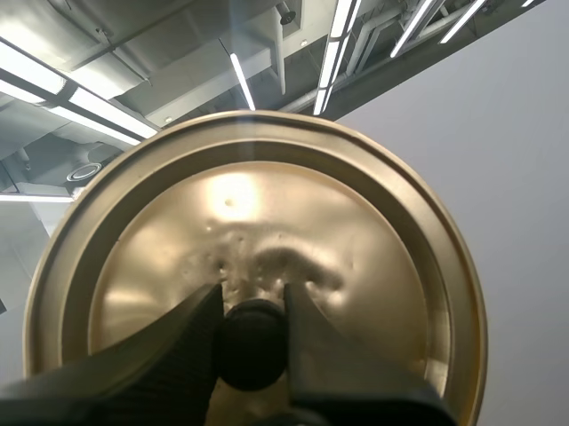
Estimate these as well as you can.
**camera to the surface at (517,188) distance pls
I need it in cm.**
40.9 cm from the camera.

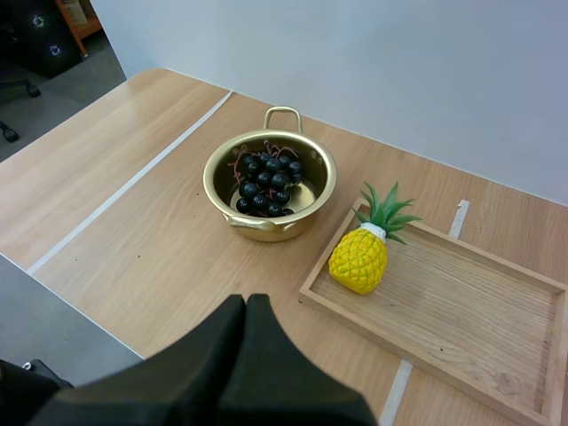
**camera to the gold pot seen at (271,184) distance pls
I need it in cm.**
45.1 cm from the camera.

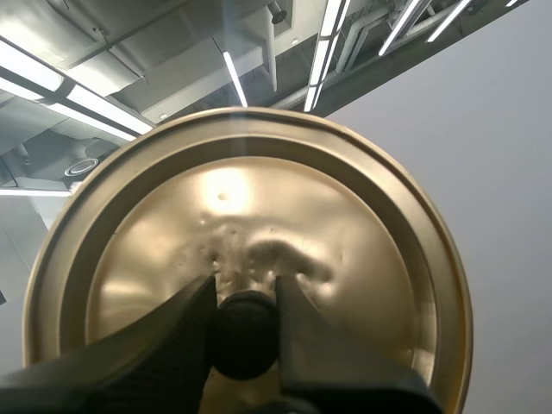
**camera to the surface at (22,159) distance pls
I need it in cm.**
281.8 cm from the camera.

